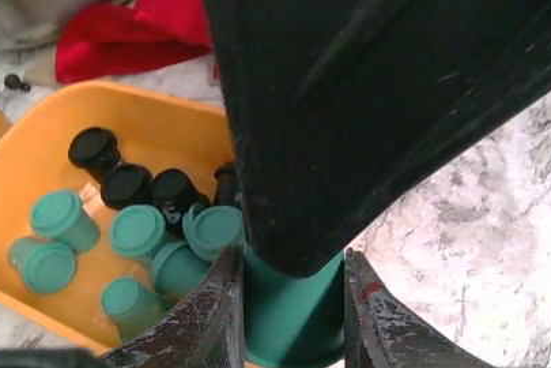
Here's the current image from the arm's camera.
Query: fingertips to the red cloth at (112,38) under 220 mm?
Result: No
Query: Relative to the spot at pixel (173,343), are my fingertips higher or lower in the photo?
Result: Higher
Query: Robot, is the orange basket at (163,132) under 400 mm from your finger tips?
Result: Yes
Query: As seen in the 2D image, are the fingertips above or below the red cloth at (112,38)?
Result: Below
